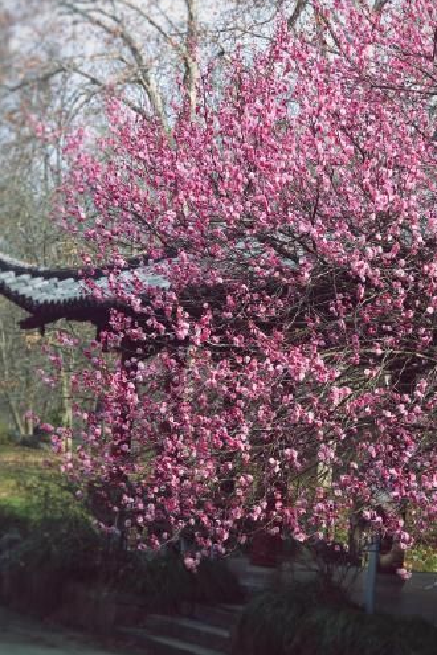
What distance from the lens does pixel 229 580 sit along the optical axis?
12078 mm

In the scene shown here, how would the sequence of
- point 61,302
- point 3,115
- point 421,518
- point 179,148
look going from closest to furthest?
point 421,518 < point 179,148 < point 61,302 < point 3,115

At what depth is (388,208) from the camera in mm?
9121

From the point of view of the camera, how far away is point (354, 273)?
9181 millimetres

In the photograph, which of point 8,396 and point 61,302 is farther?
point 8,396

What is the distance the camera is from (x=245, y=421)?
31.1ft

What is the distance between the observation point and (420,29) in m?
10.4

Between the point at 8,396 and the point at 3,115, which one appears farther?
the point at 8,396

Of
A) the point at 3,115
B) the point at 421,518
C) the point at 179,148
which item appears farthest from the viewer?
the point at 3,115

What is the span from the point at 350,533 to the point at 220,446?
1.80m

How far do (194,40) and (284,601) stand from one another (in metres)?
10.9

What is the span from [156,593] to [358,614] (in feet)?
9.65

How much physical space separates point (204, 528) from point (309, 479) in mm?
2155

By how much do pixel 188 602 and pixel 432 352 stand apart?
12.8 feet

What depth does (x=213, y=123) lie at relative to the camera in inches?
435

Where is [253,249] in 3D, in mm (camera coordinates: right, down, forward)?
(286, -636, 9973)

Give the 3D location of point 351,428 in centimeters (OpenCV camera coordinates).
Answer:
(97, 74, 898)

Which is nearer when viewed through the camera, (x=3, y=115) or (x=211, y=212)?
(x=211, y=212)

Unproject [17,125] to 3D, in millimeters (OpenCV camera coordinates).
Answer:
(-3331, -3364, 20363)

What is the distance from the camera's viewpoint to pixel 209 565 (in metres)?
12.2

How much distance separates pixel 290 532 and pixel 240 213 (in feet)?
10.4

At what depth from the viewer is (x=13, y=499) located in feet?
65.5

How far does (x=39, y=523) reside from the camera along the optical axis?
13831mm
